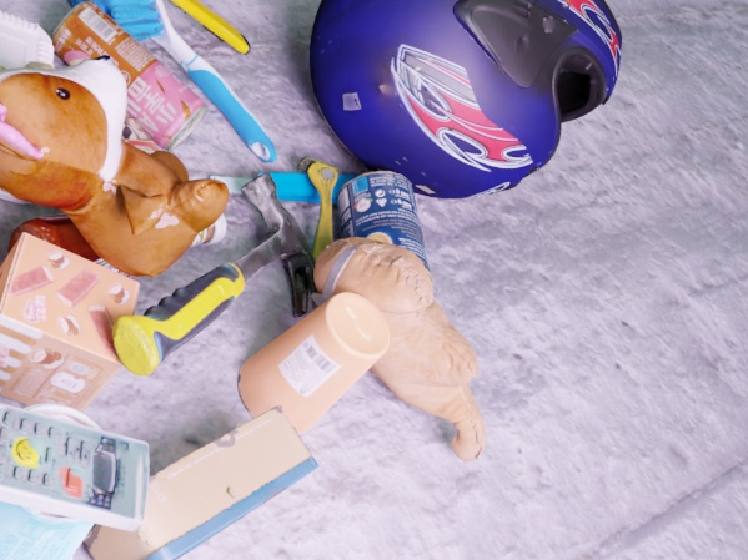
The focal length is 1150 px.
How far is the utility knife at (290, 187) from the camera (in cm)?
109.8
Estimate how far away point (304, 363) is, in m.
0.877
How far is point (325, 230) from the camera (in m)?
1.052
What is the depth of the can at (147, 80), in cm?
103.2
